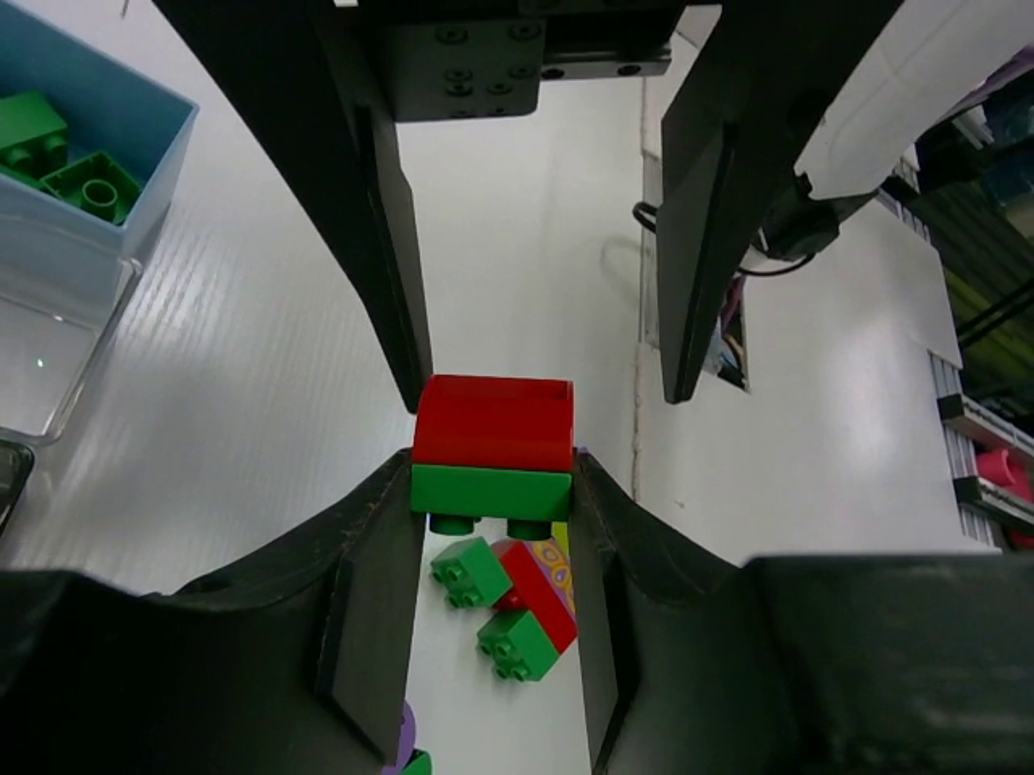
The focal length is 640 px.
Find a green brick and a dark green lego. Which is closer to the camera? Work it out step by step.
Green brick: pixel (514, 641), depth ≈ 32.9 cm
Dark green lego: pixel (34, 133), depth ≈ 26.5 cm
Compare the depths: 26.5 < 32.9
Closer to the camera: dark green lego
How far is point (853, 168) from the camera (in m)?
0.384
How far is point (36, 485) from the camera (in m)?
0.258
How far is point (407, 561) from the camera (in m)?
0.123
